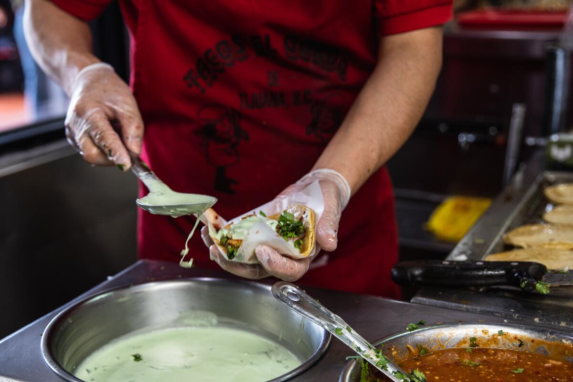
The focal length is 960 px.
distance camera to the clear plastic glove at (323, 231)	107.9 cm
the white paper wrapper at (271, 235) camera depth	104.5 cm
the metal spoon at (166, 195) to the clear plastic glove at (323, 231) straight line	20.4 cm
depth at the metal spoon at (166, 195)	115.2 cm
